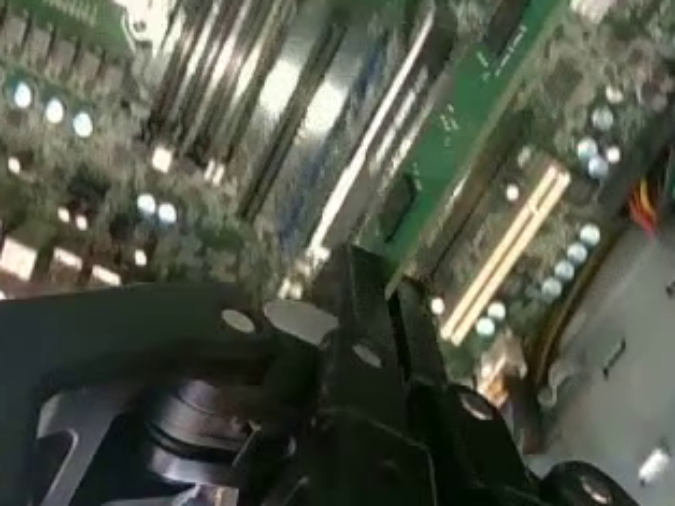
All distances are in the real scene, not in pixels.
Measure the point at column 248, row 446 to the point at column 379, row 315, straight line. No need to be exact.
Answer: 37 mm.
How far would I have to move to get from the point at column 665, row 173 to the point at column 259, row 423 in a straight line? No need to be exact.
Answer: 250 mm.
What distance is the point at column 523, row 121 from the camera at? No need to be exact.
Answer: 341 mm.
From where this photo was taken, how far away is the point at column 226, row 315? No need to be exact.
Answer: 117 mm.
